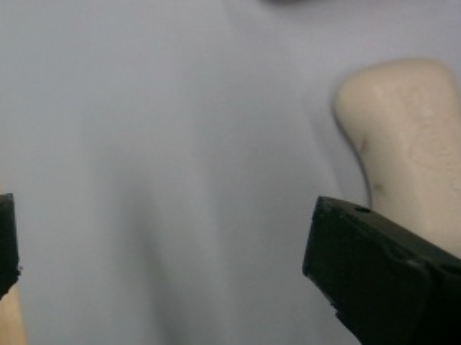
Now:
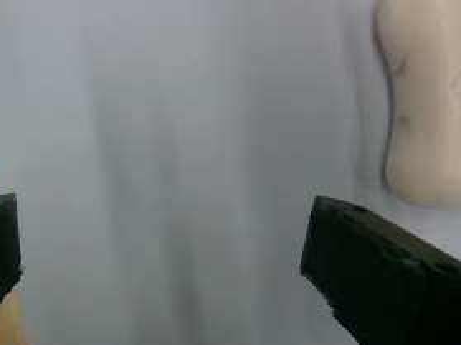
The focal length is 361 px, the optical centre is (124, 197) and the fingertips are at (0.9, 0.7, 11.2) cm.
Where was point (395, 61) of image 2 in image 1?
[358, 141]
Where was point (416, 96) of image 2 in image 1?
[383, 166]
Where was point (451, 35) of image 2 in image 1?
[396, 117]
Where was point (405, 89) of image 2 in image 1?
[372, 162]
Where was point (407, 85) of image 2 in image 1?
[372, 157]
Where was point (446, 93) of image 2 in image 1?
[406, 161]
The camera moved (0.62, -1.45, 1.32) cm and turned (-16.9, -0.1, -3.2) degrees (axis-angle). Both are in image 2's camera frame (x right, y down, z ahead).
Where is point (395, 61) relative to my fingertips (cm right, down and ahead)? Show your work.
Same point in image 1: (358, 141)
Lens distortion: small
Without the rotation = (358, 141) rotated by (16.9, 0.1, 3.2) degrees = (386, 38)
Shift in y = 38 − 61 = -23 px
Pixels from centre = 38 − 197 = -159 px
Depth = (focal length × move down − pixels from centre × move ahead) ÷ shift = (361 × (-1.45) − (-159) × 1.32) ÷ (-23) = (-523.45 − (-209.88)) ÷ (-23) = -313.57 ÷ (-23) = 13.6 cm
Right of the camera = (x − centre x) × depth ÷ focal length = (395 − 124) × 13.6 ÷ 361 = 10.2 cm
Down from the camera = (y − centre y) × depth ÷ focal length = (61 − 197) × 13.6 ÷ 361 = -5.1 cm
From the fingertips = (right, down, depth) − fingertips = (10.2, -5.1, 13.6) − (0.9, 0.7, 11.2) = (9.3, -5.8, 2.4) cm
Between the fingers? no
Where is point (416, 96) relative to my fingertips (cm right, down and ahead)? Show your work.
Same point in image 1: (383, 166)
Lens distortion: small
Without the rotation = (383, 166) rotated by (16.9, 0.1, 3.2) degrees = (406, 69)
Shift in y = 69 − 96 = -27 px
Pixels from centre = 69 − 197 = -128 px
Depth = (focal length × move down − pixels from centre × move ahead) ÷ shift = (361 × (-1.45) − (-128) × 1.32) ÷ (-27) = (-523.45 − (-168.96)) ÷ (-27) = -354.49 ÷ (-27) = 13.1 cm
Right of the camera = (x − centre x) × depth ÷ focal length = (416 − 124) × 13.1 ÷ 361 = 10.6 cm
Down from the camera = (y − centre y) × depth ÷ focal length = (96 − 197) × 13.1 ÷ 361 = -3.7 cm
From the fingertips = (right, down, depth) − fingertips = (10.6, -3.7, 13.1) − (0.9, 0.7, 11.2) = (9.7, -4.4, 1.9) cm
Between the fingers? no
